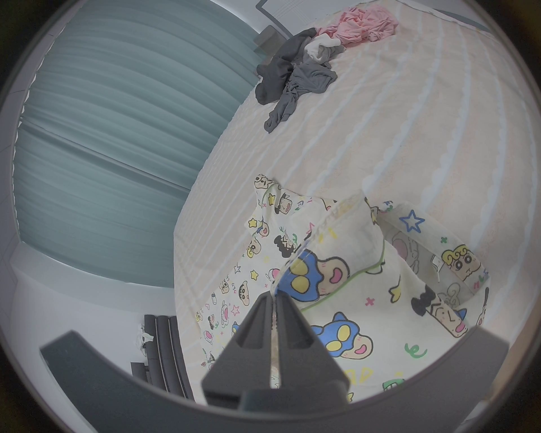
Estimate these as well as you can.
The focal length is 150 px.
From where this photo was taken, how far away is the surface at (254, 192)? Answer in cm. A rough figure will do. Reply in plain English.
The depth of the surface at (254, 192) is 39 cm.
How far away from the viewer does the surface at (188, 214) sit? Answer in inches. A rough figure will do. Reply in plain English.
From where the picture was taken, the surface at (188, 214) is about 36 in away.
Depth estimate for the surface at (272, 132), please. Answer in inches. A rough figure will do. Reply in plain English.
The surface at (272, 132) appears at a camera distance of 17 in.
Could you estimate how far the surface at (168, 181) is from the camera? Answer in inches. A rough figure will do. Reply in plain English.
From the viewpoint of this photo, the surface at (168, 181) is 47 in away.
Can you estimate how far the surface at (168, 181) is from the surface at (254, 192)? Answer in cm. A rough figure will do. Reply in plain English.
The Euclidean distance from the surface at (254, 192) to the surface at (168, 181) measures 126 cm.
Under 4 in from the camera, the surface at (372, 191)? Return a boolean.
false
